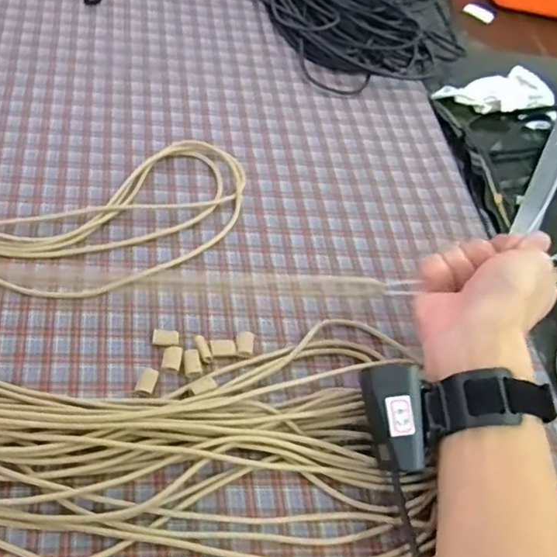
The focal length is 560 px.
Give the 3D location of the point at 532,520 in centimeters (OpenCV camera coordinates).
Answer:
(13.9, 13.8, 33.1)

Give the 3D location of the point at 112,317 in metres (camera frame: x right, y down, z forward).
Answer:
(-0.134, 0.032, 0.434)

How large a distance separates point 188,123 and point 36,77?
0.172 m

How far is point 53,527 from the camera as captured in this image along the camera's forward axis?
31.9 centimetres

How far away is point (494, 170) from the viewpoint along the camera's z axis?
739mm

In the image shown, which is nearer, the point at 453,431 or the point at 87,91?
the point at 453,431

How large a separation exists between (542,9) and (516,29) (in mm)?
39

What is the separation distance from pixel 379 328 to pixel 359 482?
14.6cm

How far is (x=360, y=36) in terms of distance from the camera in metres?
0.769

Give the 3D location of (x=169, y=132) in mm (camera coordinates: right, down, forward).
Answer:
(-117, -147, 598)

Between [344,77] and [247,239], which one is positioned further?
[344,77]

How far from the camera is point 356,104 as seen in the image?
70.3 cm

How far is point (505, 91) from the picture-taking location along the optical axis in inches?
32.07

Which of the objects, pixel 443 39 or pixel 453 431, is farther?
pixel 443 39

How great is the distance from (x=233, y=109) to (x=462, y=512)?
1.526ft

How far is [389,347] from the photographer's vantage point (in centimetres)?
48.3

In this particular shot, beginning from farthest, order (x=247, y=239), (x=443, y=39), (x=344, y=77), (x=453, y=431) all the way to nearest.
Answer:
(x=443, y=39) → (x=344, y=77) → (x=247, y=239) → (x=453, y=431)

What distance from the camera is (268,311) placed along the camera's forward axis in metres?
0.476

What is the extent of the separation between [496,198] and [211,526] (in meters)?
0.498

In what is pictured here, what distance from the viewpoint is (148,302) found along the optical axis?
1.484 ft

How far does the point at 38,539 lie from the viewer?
314 millimetres

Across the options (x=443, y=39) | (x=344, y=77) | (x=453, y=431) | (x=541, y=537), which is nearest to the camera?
(x=541, y=537)

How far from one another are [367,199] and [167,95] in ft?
0.799
